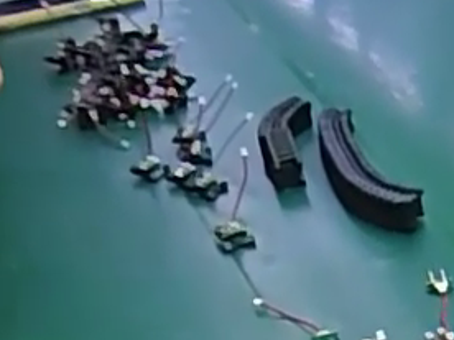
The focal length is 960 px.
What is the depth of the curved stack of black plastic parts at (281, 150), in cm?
71.6
